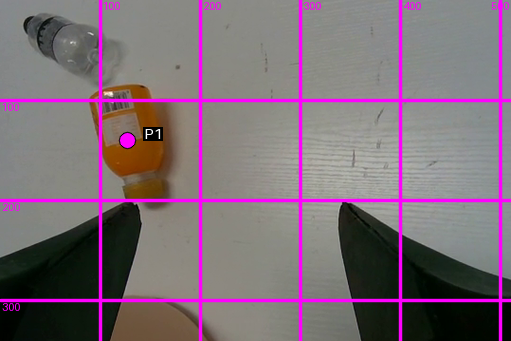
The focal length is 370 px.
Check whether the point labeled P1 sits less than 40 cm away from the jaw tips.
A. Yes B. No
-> A.
